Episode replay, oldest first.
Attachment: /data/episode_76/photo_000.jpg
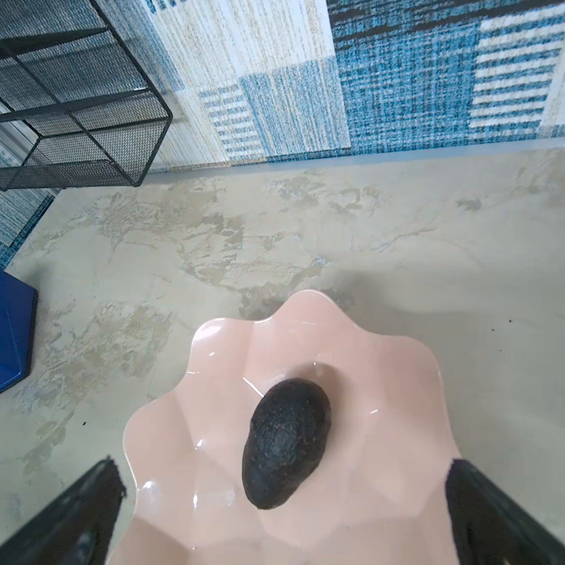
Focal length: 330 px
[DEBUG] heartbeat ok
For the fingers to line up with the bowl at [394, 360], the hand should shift 8.2 cm to the right.
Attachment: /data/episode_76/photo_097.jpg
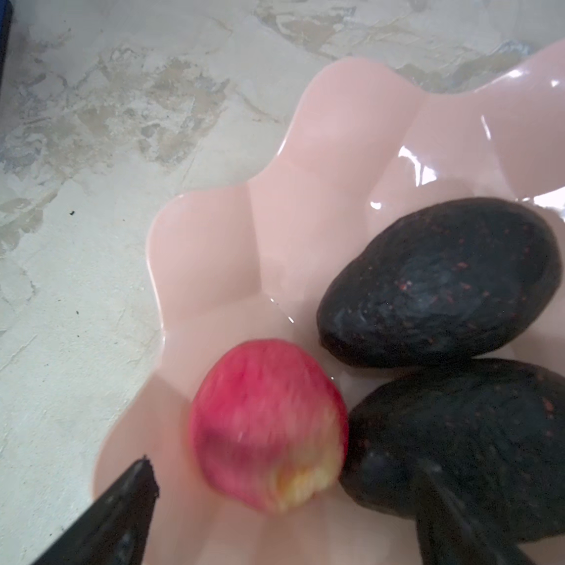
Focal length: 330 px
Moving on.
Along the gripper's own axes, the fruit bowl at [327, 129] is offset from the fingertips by 2.2 cm to the right, 8.1 cm up and 10.2 cm forward.
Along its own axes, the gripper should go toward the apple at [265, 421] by 0.5 cm to the left and 0.4 cm up.
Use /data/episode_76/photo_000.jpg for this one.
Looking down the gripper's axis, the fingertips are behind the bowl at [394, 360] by 13.0 cm.
